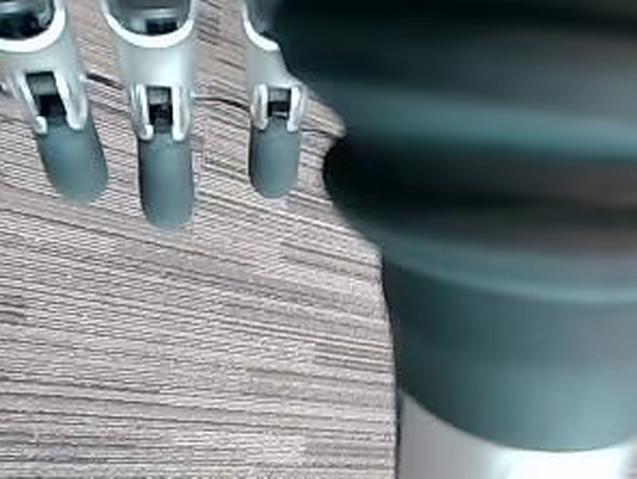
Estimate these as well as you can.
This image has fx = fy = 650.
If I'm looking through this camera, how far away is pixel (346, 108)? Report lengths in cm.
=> 6.3cm
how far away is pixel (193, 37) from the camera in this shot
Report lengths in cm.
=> 13.1cm
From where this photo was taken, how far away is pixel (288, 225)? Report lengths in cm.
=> 76.4cm
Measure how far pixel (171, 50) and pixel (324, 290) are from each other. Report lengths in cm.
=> 66.5cm
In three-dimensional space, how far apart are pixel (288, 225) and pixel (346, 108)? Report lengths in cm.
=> 70.2cm
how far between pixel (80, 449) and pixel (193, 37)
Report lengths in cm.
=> 55.4cm
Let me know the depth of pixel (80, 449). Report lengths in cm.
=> 59.0cm
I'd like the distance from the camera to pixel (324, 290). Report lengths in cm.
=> 78.5cm
